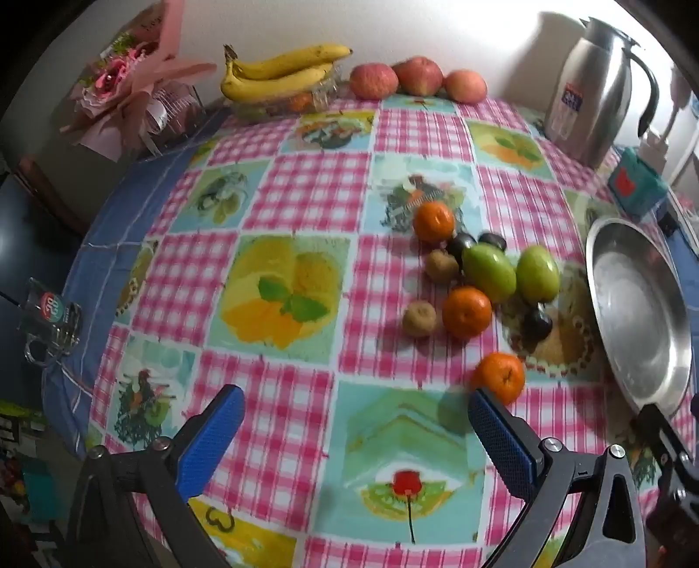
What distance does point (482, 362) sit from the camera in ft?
0.518

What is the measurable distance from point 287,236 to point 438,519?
262 mm

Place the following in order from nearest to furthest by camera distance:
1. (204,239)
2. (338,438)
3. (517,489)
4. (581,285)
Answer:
(517,489), (338,438), (581,285), (204,239)

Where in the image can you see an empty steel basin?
(638,314)

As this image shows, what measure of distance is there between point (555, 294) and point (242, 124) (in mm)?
487

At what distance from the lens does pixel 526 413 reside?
159 millimetres

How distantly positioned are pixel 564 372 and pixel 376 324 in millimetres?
165

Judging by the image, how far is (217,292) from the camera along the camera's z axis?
225 mm

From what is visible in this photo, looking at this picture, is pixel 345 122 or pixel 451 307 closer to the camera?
pixel 451 307

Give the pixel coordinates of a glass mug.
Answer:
[50, 319]

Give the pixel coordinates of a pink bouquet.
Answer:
(126, 91)

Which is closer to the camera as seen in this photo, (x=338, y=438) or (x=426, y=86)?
(x=338, y=438)

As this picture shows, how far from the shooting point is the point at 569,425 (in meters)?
0.147

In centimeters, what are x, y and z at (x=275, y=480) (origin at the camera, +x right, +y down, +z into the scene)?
(-5.6, 12.3, 15.6)

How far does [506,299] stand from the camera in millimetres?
177

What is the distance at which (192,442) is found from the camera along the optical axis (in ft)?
0.213

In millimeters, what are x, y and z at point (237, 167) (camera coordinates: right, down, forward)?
(-153, -183, 293)

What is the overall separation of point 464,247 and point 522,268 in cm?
5.0

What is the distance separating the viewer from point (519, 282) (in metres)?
0.181

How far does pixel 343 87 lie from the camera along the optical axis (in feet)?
1.171
